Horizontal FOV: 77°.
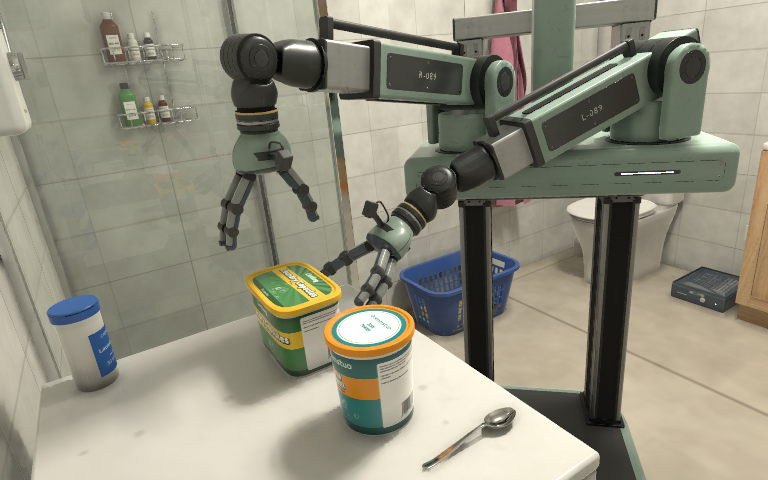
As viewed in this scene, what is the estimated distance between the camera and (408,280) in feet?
7.837

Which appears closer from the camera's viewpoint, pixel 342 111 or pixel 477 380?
pixel 477 380

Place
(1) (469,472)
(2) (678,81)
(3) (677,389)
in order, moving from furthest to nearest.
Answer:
(3) (677,389) > (2) (678,81) > (1) (469,472)

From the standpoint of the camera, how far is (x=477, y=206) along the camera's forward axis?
48.64 inches

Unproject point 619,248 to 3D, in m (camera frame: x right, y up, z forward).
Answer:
(0.584, -0.021, 1.191)

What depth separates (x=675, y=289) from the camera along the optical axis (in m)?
2.513

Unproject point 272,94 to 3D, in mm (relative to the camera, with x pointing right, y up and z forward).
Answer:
(-152, 199, 656)

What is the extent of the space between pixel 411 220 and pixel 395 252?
0.063 metres

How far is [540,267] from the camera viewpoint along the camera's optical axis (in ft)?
9.982

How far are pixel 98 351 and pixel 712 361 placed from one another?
7.345 feet

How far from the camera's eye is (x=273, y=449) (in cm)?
57.8

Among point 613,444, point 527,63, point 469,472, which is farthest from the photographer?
point 527,63

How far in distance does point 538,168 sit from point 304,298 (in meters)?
0.509

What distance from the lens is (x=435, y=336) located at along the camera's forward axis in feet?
7.818

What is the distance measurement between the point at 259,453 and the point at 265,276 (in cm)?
29.1

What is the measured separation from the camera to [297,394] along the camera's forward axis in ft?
2.212

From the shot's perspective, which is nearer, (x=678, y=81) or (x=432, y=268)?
(x=678, y=81)

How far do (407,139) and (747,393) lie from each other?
1.747 metres

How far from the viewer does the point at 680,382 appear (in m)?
1.901

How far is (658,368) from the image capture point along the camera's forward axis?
1995 millimetres

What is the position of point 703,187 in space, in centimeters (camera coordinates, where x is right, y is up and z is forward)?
(57.0, 9.4, 85.7)

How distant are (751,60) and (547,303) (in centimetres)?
151.9
